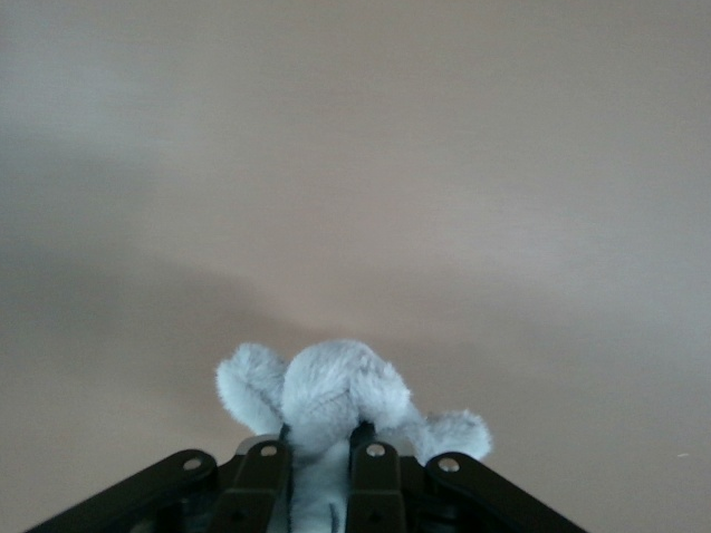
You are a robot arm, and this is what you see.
### Please determine how far apart point <219, 148> and the plush toy at pixel <328, 389> are.
196 millimetres.

### Camera-to-point <330, 248> range?
291 millimetres.

### is the plush toy at pixel <328, 389> behind point <654, 28> depth-wise
No.

### At what distance from the camera does point <219, 148> appear?
275 millimetres.

